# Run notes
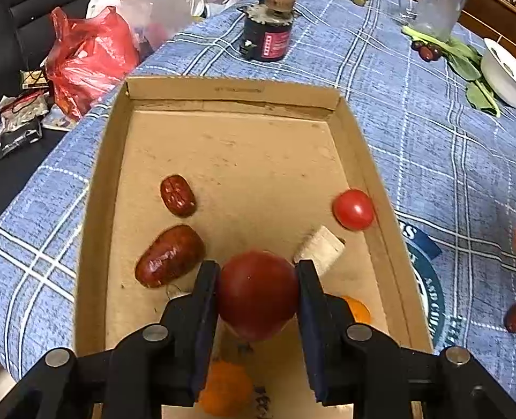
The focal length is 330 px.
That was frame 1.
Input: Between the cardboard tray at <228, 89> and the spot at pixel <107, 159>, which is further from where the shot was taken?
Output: cardboard tray at <228, 89>
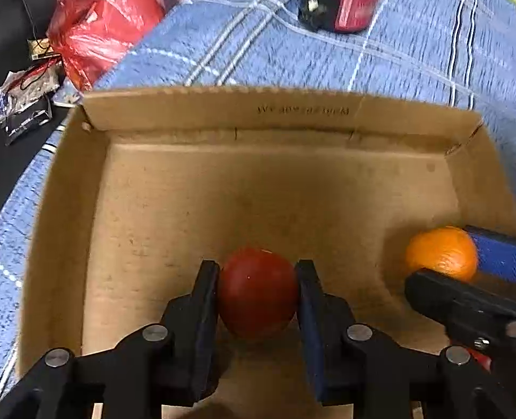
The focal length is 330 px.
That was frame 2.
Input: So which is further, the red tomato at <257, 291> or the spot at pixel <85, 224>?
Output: spot at pixel <85, 224>
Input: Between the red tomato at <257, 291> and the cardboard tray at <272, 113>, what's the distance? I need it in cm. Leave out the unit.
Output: 7.9
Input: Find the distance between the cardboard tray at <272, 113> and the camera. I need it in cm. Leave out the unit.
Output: 14.2
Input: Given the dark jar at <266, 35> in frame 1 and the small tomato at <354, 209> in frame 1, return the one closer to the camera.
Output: small tomato
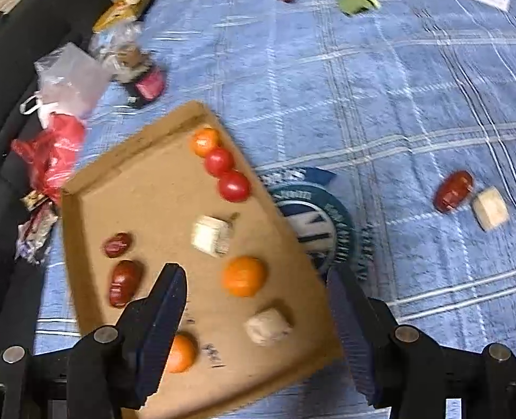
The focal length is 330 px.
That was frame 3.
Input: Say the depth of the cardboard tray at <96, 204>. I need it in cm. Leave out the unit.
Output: 36.7
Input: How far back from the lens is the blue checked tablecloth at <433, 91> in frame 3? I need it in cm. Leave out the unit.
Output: 31.9
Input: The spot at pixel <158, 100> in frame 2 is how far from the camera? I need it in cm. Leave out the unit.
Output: 13.0
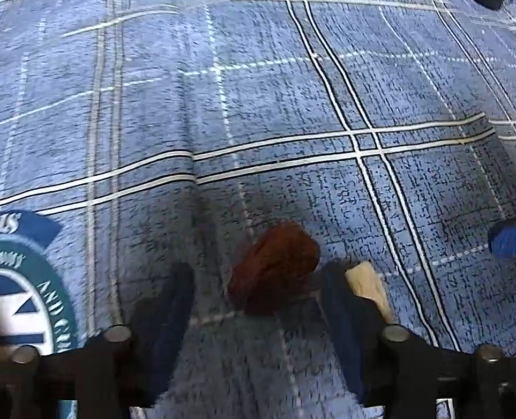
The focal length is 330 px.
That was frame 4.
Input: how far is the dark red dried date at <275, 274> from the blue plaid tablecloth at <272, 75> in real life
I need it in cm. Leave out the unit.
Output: 13.6
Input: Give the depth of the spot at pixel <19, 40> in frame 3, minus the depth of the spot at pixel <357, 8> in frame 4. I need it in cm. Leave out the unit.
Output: 59.9
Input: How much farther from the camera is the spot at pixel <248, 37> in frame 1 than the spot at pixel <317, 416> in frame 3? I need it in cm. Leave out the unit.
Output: 13.0
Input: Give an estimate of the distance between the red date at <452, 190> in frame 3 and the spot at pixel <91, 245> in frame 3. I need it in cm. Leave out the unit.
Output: 37.0
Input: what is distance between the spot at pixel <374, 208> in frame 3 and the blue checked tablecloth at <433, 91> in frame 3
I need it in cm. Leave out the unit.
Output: 16.4
